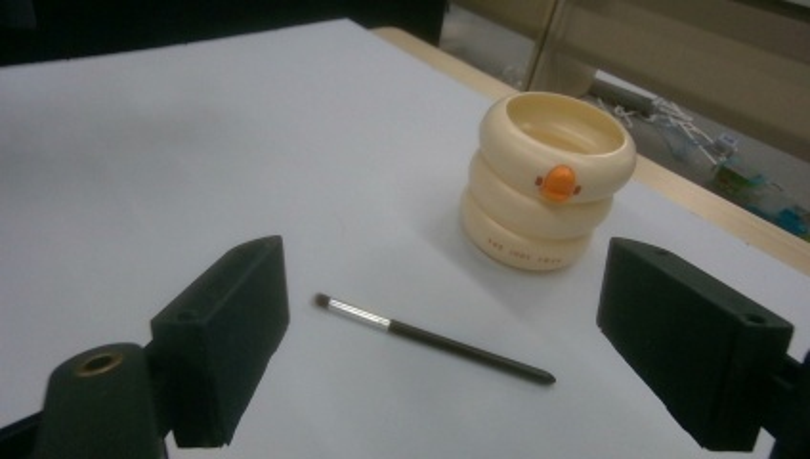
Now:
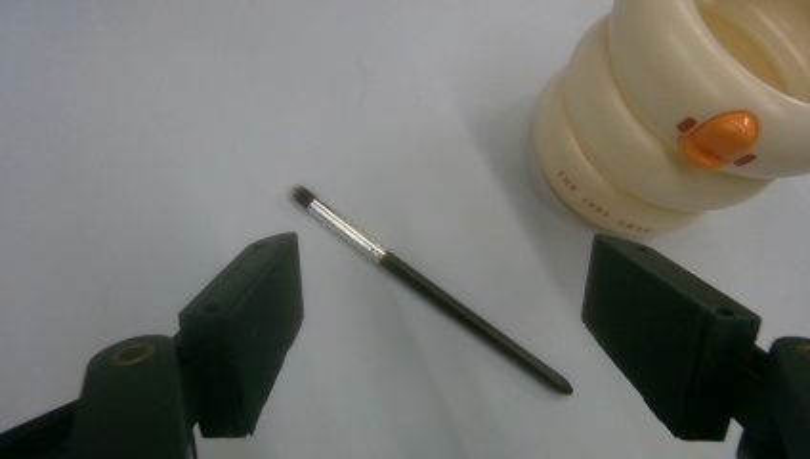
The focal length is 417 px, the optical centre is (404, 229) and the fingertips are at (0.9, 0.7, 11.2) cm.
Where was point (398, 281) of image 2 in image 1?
[404, 338]
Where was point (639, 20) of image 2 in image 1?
[493, 141]
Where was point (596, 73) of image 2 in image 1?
[485, 174]
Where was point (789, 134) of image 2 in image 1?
[591, 170]
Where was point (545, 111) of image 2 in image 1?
[466, 210]
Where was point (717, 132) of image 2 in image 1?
[555, 179]
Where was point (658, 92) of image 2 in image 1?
[517, 170]
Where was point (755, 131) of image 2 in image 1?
[571, 172]
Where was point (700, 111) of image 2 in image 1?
[541, 172]
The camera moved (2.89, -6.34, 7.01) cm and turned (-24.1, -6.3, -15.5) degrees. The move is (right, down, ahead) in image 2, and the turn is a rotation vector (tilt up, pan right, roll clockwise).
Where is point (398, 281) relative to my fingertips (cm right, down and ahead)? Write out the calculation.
In image 1: (404, 338)
Lens distortion: small
Without the rotation = (404, 338) rotated by (24.1, 6.3, 15.5) degrees = (445, 164)
Parallax in y = 164 - 281 = -117 px
Pixels from centre = 164 - 229 = -65 px
Depth = (focal length * move down - pixels from centre * move ahead) / parallax = (417 * (-6.34) - (-65) * 7.01) / (-117) = (-2643.78 - (-455.65)) / (-117) = -2188.13 / (-117) = 18.7 cm
Right of the camera = (x - centre x) * depth / focal length = (398 - 404) * 18.7 / 417 = -0.3 cm
Down from the camera = (y - centre y) * depth / focal length = (281 - 229) * 18.7 / 417 = 2.3 cm
From the fingertips = (right, down, depth) - fingertips = (-0.3, 2.3, 18.7) - (0.9, 0.7, 11.2) = (-1.2, 1.6, 7.5) cm
Is that point where the fingertips would close? no
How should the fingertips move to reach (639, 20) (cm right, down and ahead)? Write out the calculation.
In image 1: (493, 141)
Lens distortion: small
Without the rotation = (493, 141) rotated by (24.1, 6.3, 15.5) degrees = (618, -35)
Parallax in y = -35 - 20 = -55 px
Pixels from centre = -35 - 229 = -264 px
Depth = (focal length * move down - pixels from centre * move ahead) / parallax = (417 * (-6.34) - (-264) * 7.01) / (-55) = (-2643.78 - (-1850.64)) / (-55) = -793.14 / (-55) = 14.4 cm
Right of the camera = (x - centre x) * depth / focal length = (639 - 404) * 14.4 / 417 = 8.1 cm
Down from the camera = (y - centre y) * depth / focal length = (20 - 229) * 14.4 / 417 = -7.2 cm
From the fingertips = (right, down, depth) - fingertips = (8.1, -7.2, 14.4) - (0.9, 0.7, 11.2) = (7.2, -7.9, 3.2) cm
Is that point where the fingertips would close? no
